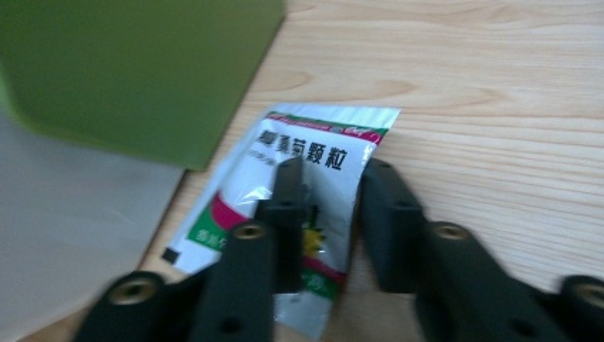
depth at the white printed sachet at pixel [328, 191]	0.092 m
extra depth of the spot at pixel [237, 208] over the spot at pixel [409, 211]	0.025 m
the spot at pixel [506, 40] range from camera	0.150 m
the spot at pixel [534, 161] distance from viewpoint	0.115 m
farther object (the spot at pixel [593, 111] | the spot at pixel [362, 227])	The spot at pixel [593, 111]
